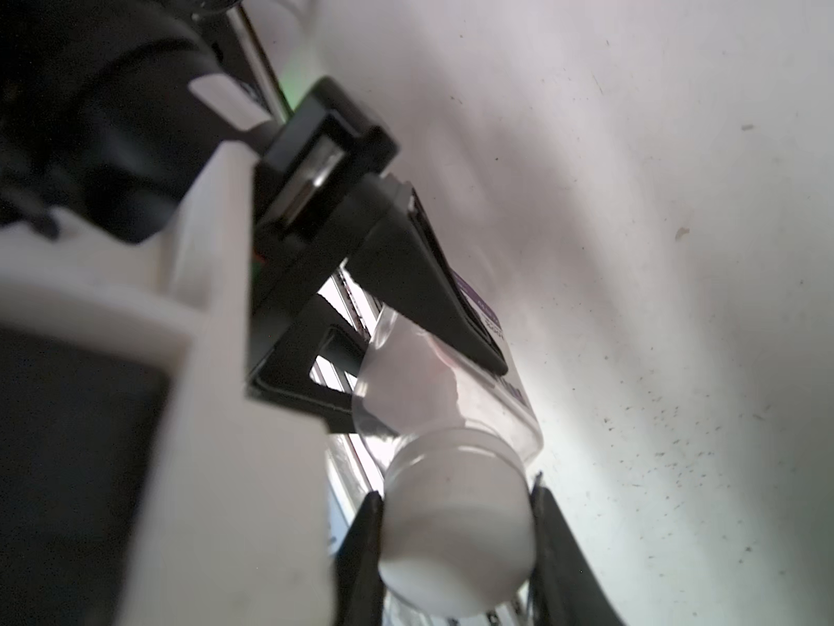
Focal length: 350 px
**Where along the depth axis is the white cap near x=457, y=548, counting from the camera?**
0.081 metres

